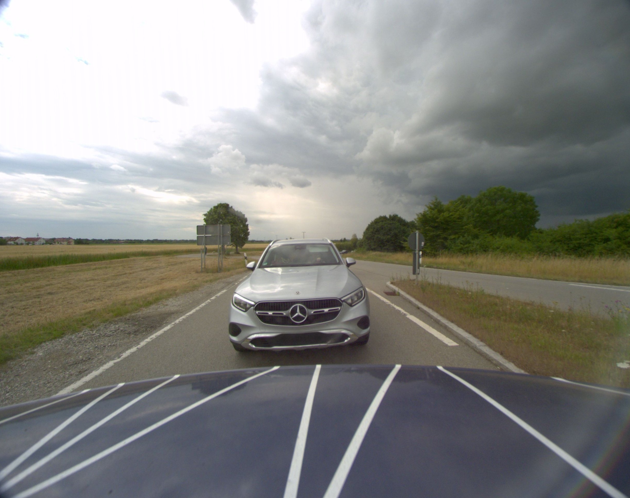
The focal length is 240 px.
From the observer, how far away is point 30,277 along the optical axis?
13.7 meters

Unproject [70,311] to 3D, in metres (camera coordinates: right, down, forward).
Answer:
(-6.73, 1.72, 6.63)

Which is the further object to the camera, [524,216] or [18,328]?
[524,216]

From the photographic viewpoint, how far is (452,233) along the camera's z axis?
24.4 metres

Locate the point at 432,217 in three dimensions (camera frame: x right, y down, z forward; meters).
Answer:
(12.19, -3.29, 24.11)

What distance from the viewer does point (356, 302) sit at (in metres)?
3.02

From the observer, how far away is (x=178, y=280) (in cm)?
1243

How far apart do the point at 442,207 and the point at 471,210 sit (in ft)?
19.2

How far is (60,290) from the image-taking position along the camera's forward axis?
9.66 metres

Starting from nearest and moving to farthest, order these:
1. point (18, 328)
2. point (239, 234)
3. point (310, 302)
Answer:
1. point (310, 302)
2. point (18, 328)
3. point (239, 234)

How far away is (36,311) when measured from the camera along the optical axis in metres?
6.70

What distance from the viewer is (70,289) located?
993 centimetres

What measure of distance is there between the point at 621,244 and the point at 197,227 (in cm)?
2862

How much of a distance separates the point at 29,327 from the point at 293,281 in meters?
6.48

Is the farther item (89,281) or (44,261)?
(44,261)

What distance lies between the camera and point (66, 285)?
10.9 metres

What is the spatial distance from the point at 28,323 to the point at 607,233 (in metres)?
29.5

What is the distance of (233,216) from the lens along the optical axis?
126 feet

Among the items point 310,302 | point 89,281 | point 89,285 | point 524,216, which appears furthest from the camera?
point 524,216

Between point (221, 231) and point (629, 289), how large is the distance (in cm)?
1828

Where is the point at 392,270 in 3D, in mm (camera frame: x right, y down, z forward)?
(4696, 1310, 14126)

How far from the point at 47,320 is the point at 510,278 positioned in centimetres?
1654

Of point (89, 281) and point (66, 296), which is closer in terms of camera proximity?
point (66, 296)
